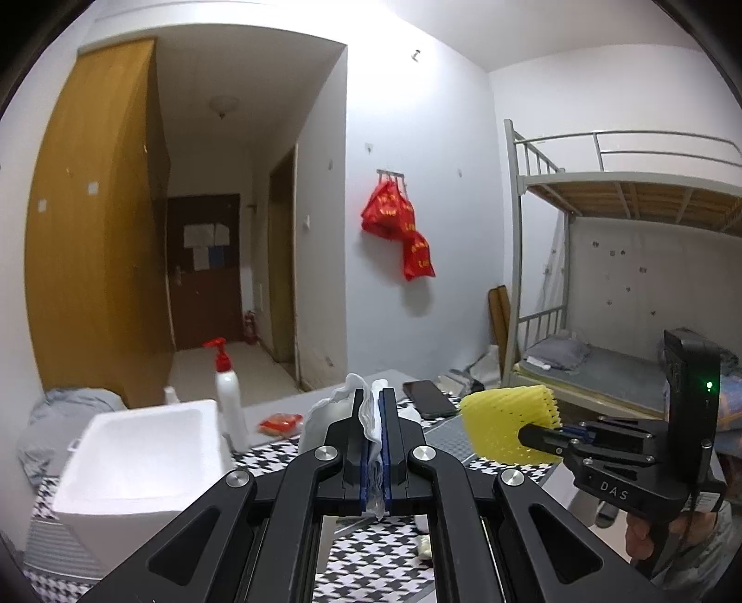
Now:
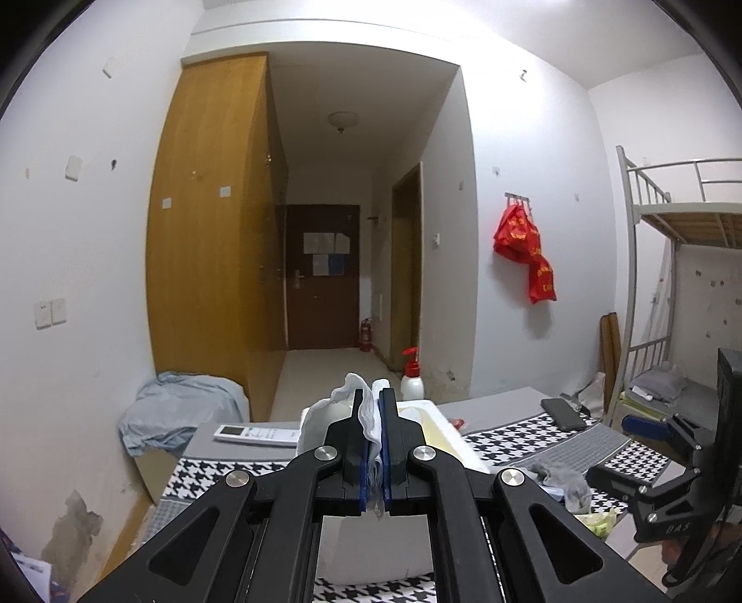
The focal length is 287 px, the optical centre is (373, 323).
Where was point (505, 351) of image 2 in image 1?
[382, 331]
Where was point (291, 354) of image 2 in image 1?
[179, 355]
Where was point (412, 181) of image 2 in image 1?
[287, 164]
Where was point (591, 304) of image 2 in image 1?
[477, 278]
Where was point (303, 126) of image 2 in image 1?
[184, 114]
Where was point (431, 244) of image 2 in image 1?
[302, 227]
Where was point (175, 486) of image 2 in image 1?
[41, 505]
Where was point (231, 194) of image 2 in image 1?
[99, 191]
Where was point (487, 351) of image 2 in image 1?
[362, 333]
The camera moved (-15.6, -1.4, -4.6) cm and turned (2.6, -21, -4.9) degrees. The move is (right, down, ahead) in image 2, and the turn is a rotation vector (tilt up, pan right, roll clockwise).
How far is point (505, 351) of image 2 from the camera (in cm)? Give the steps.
Same point in image 1: (382, 331)
Lens distortion: too large to triangulate
Depth ≈ 162.0 cm
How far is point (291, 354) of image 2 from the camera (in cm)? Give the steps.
Same point in image 1: (179, 355)
Lens distortion: too large to triangulate
Depth ≈ 375.1 cm
